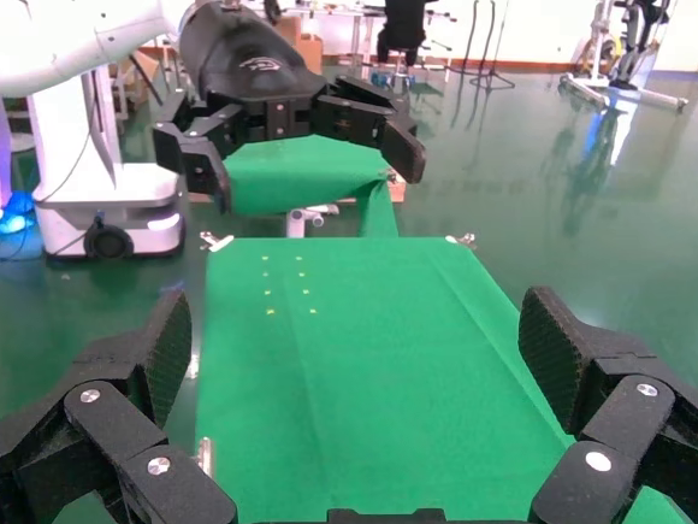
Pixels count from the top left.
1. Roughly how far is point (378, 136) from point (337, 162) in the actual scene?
1215 mm.
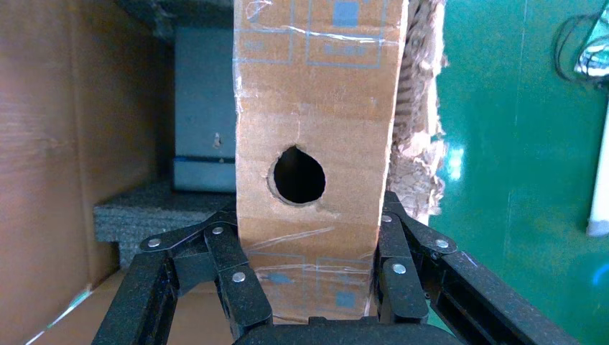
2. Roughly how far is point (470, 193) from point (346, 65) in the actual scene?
385 mm.
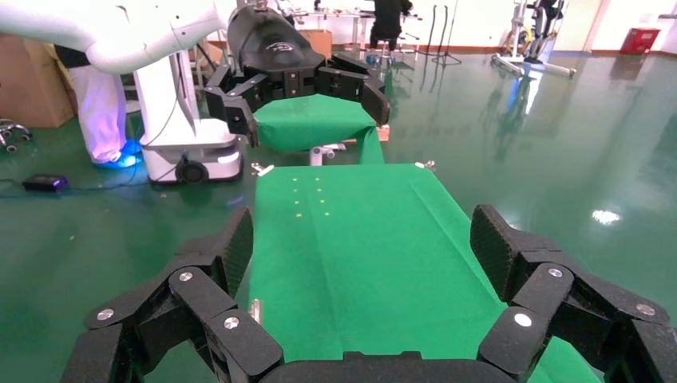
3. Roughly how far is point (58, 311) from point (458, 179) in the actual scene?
1936 mm.
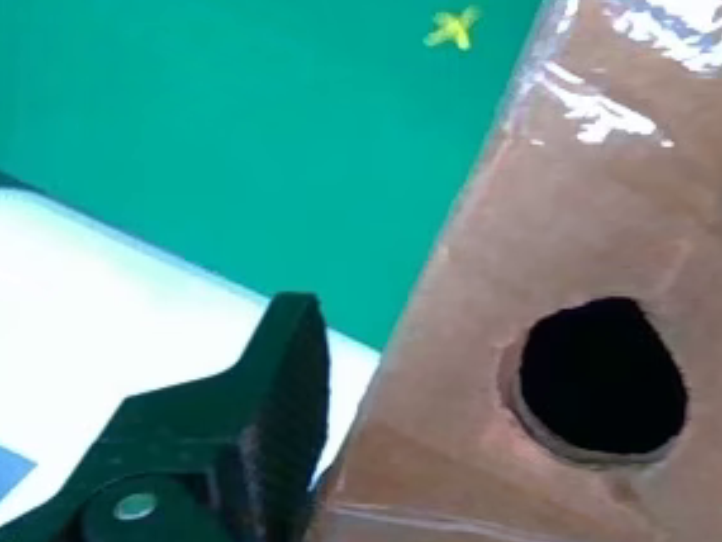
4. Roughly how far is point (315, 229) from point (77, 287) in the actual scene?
104 mm.
